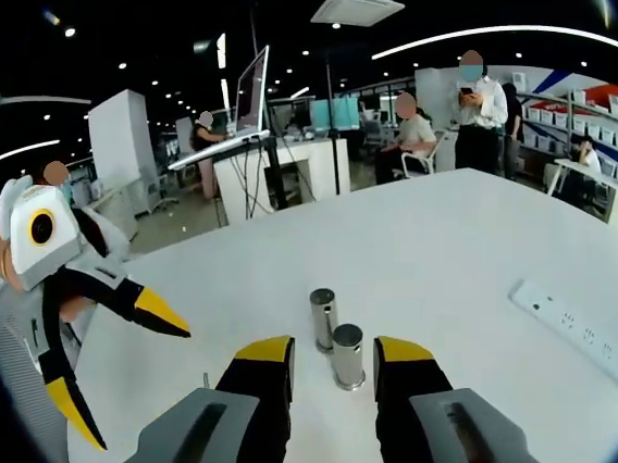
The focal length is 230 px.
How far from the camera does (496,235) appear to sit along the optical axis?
303 mm

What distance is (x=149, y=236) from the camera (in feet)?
8.572

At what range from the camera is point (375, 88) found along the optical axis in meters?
4.617

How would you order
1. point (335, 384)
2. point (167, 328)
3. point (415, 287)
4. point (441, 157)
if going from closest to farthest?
point (167, 328) < point (335, 384) < point (415, 287) < point (441, 157)

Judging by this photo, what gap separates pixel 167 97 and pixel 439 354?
18.552 feet

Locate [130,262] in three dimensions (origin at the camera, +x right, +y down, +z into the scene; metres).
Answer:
(-0.405, 0.066, 0.399)

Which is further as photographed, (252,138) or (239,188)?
(239,188)

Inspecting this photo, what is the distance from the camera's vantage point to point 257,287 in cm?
28.7

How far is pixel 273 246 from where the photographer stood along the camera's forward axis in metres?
0.380

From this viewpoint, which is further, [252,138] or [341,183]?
[341,183]

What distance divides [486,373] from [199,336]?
29.0cm

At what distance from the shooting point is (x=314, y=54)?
5.136 ft

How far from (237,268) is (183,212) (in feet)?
11.469

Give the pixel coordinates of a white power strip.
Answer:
(580, 335)

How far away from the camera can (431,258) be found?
28.7 centimetres

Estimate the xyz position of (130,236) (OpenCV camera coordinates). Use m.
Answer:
(-2.683, 0.057, 2.672)

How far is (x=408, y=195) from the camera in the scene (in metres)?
0.516

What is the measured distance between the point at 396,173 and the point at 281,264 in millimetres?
2142
